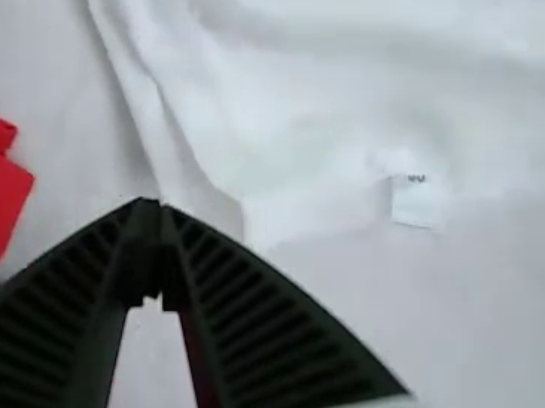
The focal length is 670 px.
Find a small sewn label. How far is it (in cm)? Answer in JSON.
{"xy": [420, 198], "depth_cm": 19.9}
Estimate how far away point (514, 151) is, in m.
0.193
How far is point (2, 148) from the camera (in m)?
0.196
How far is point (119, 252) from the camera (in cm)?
11.3
